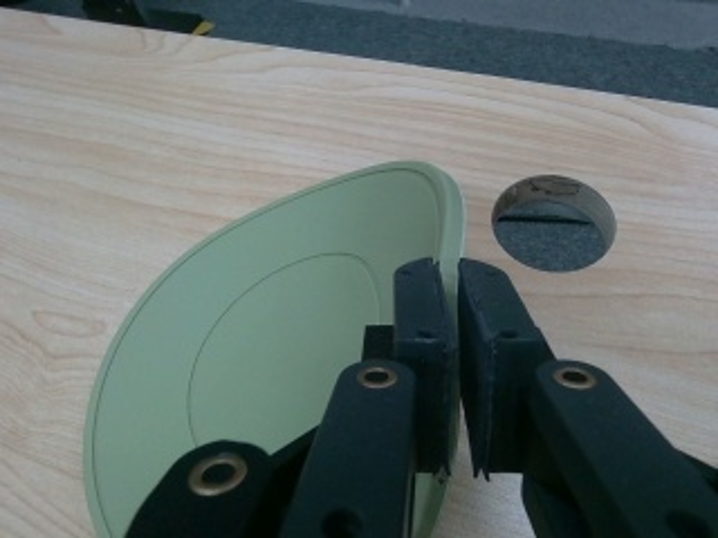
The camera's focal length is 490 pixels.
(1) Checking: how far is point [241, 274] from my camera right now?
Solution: 20 cm
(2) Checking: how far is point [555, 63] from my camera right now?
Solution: 110 cm
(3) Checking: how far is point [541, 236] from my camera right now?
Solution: 21 cm
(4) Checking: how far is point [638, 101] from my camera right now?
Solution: 22 cm
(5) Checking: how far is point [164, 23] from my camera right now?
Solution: 144 cm
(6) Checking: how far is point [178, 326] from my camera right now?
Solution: 20 cm
